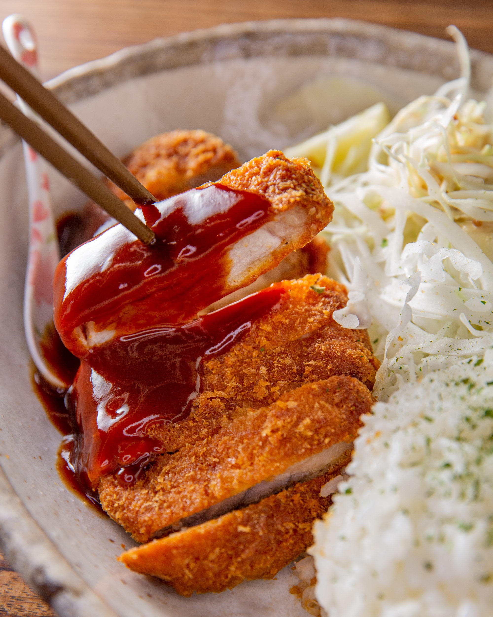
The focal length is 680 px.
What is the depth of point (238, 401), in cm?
21.0
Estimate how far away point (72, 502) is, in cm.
21.1
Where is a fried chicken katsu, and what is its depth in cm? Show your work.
Position in the image: (212, 375)
Edges: (206, 588), (227, 172)
Apparent size = √((227 − 206)² + (588 − 172)²) = 417 px
Physical size ≈ 12.5 cm
Distance = focal length × physical size ÷ apparent size = 680 × 12.5 ÷ 417 = 20.4 cm
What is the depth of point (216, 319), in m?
0.221
